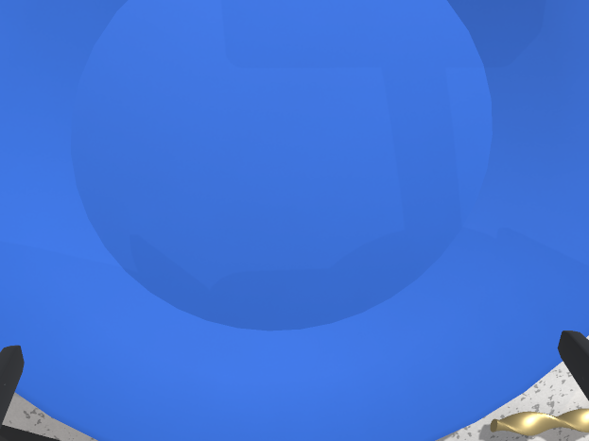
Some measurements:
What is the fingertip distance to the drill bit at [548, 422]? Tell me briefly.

The distance separating the drill bit at [548, 422] from the fingertips is 16.1cm.

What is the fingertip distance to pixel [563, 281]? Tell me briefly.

The distance separating pixel [563, 281] from the fingertips is 11.2cm.

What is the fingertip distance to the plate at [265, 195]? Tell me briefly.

The distance separating the plate at [265, 195] from the fingertips is 7.4cm.

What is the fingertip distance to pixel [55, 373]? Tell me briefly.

The distance separating pixel [55, 373] from the fingertips is 10.5cm.

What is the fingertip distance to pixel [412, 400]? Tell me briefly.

The distance separating pixel [412, 400] from the fingertips is 10.6cm.

